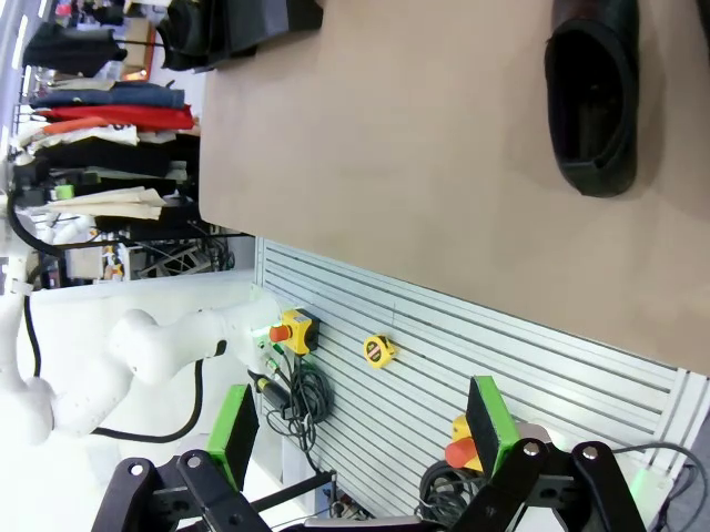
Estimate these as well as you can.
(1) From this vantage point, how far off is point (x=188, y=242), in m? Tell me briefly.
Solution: I'd say 3.44 m.
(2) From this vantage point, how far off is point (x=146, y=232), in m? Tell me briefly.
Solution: I'd say 2.49 m.
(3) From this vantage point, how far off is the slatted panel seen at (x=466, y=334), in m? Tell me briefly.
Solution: I'd say 0.61 m.
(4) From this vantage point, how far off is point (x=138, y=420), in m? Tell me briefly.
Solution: I'd say 1.58 m.
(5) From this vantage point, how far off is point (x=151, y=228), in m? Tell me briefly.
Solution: I'd say 2.53 m.
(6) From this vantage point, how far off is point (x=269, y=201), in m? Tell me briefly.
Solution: I'd say 0.74 m.
